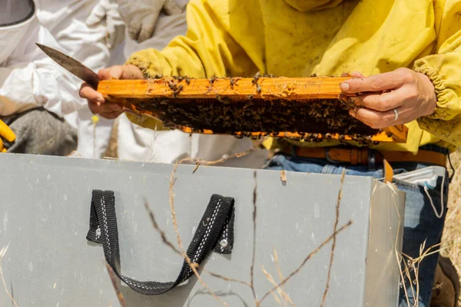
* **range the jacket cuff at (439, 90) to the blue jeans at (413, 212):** 29cm
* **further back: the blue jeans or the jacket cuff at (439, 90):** The blue jeans
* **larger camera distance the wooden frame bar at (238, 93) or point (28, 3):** Point (28, 3)
